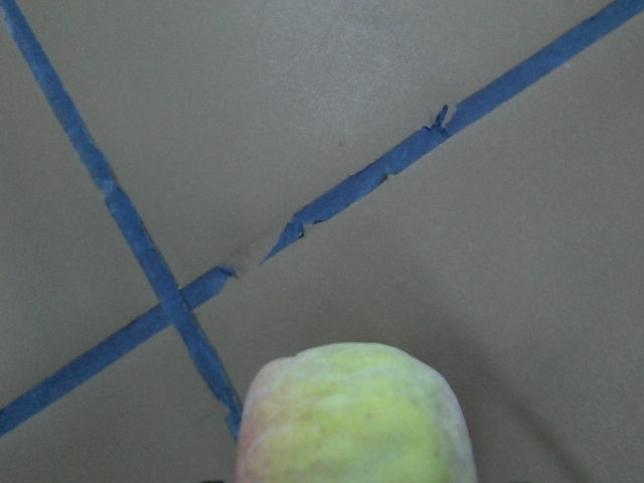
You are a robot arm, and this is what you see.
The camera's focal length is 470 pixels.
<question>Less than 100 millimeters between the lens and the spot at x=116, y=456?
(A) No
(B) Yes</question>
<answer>A</answer>
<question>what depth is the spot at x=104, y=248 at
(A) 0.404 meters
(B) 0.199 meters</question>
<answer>B</answer>
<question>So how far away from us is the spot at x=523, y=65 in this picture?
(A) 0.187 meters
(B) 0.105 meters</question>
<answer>A</answer>
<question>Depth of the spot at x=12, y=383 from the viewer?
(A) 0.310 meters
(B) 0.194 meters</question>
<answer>B</answer>
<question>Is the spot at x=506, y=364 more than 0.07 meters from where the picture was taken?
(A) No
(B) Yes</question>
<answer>B</answer>
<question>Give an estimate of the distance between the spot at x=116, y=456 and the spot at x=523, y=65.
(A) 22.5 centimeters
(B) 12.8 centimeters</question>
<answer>A</answer>
